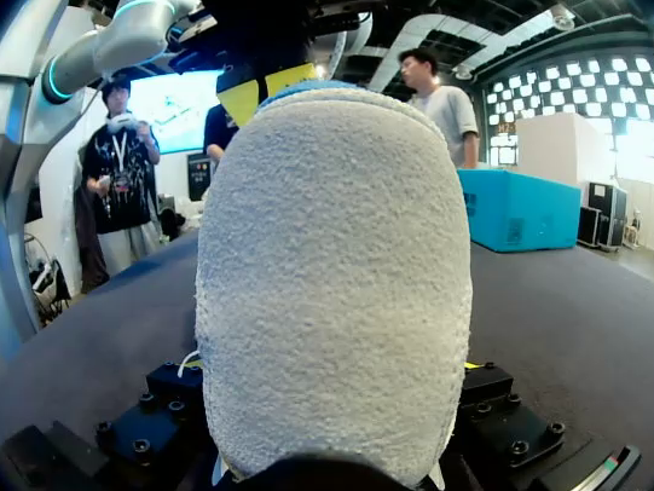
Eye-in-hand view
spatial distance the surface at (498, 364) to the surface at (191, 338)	22.9 centimetres.
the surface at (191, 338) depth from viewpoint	17.3 centimetres.
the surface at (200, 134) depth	158.7 centimetres.
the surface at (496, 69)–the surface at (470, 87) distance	110.5 centimetres.
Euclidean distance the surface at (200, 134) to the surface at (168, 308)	180.7 centimetres.
